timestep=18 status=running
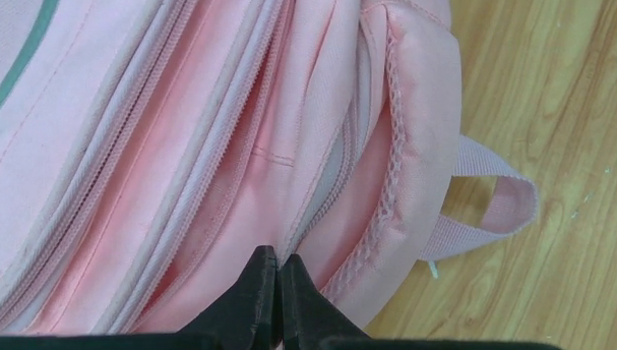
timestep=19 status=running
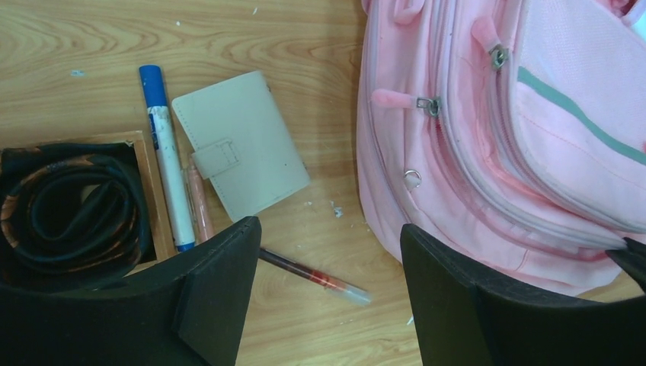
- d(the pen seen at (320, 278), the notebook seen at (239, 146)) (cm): 13.7
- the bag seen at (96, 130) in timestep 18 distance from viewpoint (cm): 13.5
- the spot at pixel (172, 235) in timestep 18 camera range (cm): 12.9
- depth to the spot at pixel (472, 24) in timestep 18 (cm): 26.4
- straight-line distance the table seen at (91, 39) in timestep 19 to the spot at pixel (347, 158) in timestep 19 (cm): 22.4
